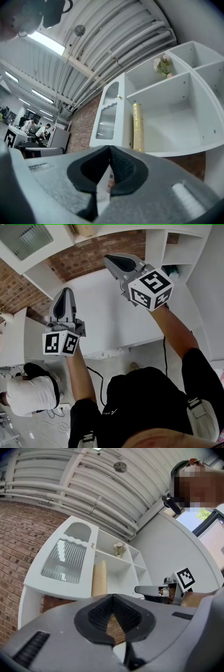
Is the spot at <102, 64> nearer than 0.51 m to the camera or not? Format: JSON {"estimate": false}
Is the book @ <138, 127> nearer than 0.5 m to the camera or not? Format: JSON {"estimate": true}
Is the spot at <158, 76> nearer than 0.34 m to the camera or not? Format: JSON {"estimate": false}
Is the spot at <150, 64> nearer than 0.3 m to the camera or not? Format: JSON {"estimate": false}
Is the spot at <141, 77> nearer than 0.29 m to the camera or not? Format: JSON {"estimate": false}
